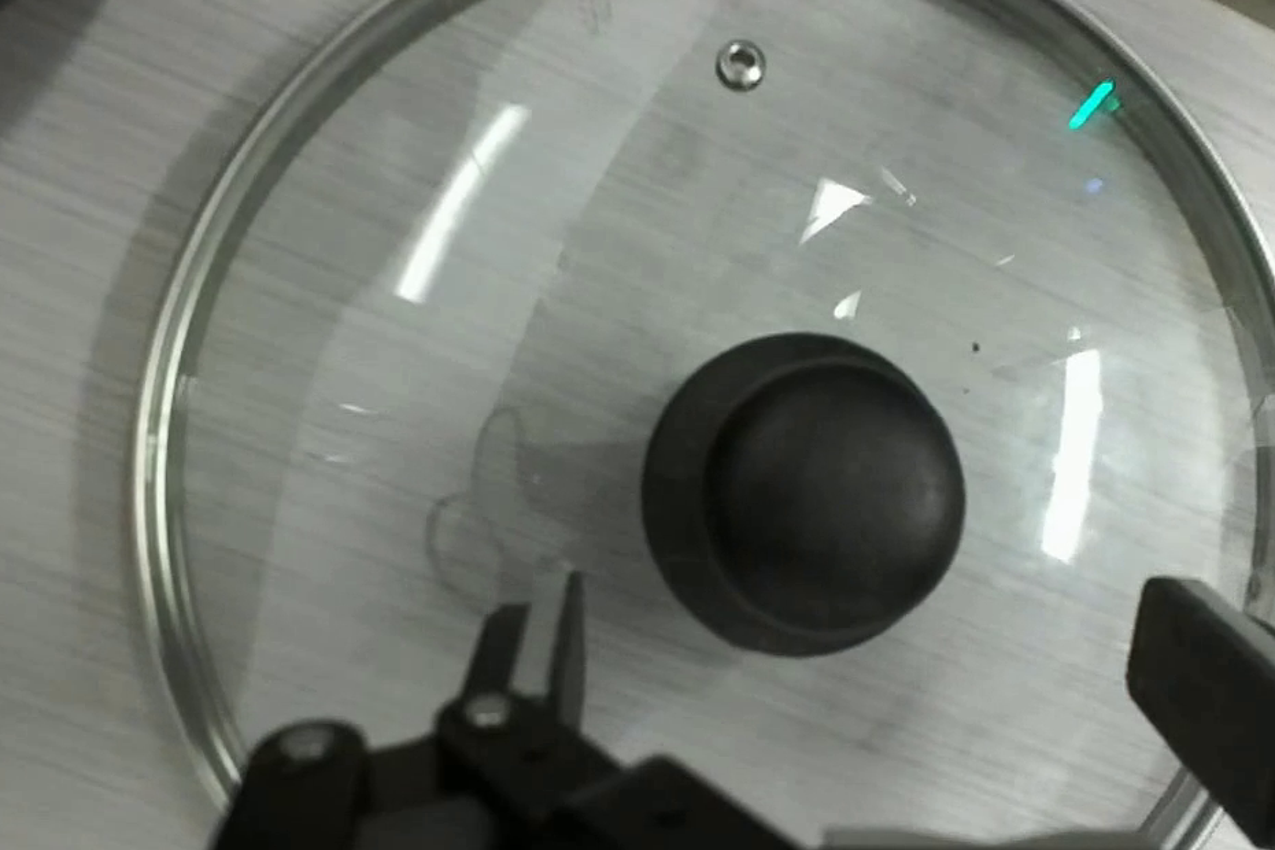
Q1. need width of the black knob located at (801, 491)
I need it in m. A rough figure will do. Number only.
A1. 0.06

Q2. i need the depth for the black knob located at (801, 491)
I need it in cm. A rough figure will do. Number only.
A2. 17

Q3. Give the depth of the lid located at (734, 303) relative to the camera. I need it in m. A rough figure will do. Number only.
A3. 0.23

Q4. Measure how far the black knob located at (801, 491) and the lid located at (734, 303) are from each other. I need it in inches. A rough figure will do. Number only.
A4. 3

